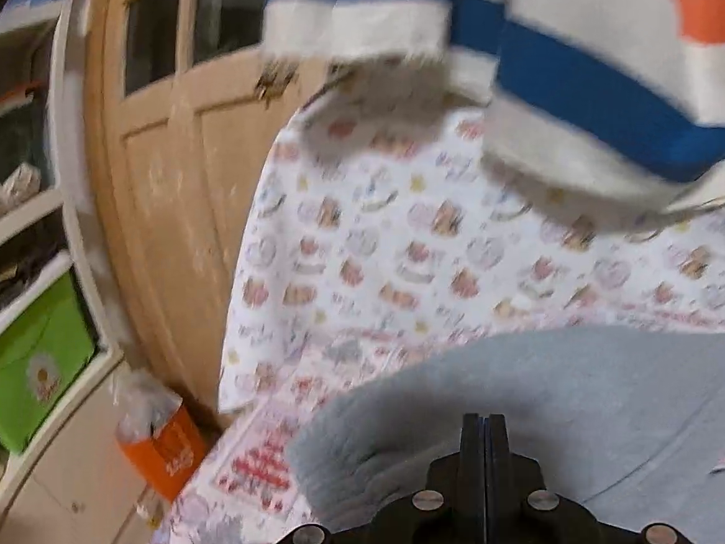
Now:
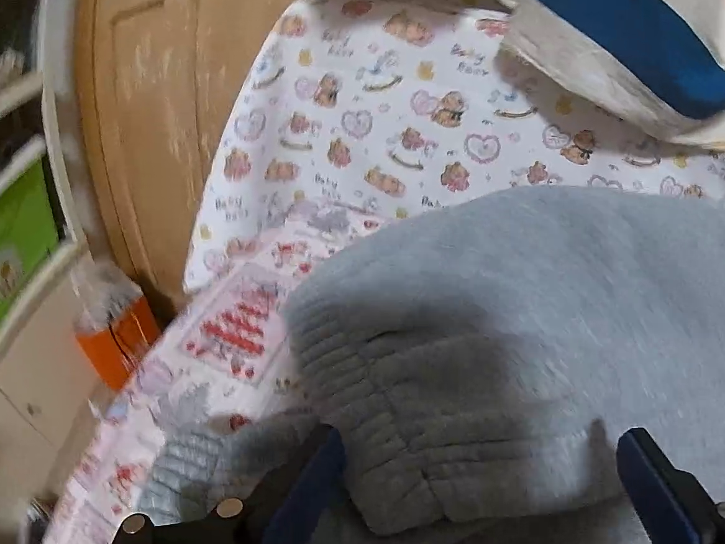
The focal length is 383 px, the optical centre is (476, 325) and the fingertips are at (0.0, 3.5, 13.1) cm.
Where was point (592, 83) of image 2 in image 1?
[574, 173]
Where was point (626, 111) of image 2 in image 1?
[613, 193]
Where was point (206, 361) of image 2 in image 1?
[238, 496]
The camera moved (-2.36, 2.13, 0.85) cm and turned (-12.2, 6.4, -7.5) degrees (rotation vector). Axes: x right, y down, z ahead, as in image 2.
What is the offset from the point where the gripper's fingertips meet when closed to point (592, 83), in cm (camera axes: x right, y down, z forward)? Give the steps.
Match in image 1: (574, 173)
Lens distortion: too large to triangulate
Estimated depth: about 24.6 cm
Right of the camera: about 9.0 cm
Down from the camera: about -18.9 cm
Offset = (right, down, depth) - fingertips = (9.0, -18.9, 24.6) - (0.0, 3.5, 13.1) = (9.0, -22.4, 11.5) cm
Is that point where the fingertips would close? no
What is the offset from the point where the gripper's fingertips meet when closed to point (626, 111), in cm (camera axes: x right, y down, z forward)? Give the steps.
Match in image 1: (613, 193)
Lens distortion: too large to triangulate
Estimated depth: about 25.6 cm
Right of the camera: about 12.0 cm
Down from the camera: about -17.2 cm
Offset = (right, down, depth) - fingertips = (12.0, -17.2, 25.6) - (0.0, 3.5, 13.1) = (12.0, -20.7, 12.5) cm
Is that point where the fingertips would close? no
